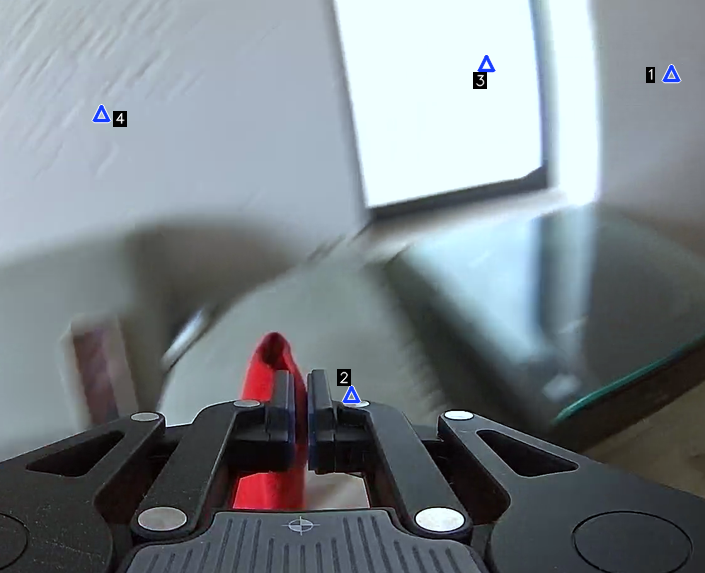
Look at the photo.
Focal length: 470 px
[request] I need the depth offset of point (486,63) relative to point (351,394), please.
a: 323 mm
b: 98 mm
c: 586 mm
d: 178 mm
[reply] a
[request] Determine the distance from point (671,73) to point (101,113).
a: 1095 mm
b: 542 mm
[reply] a
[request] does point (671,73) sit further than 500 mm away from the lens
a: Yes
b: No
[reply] a
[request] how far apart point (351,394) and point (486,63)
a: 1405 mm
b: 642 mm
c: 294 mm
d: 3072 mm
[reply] b
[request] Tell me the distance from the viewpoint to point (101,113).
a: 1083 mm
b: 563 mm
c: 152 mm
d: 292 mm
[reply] b
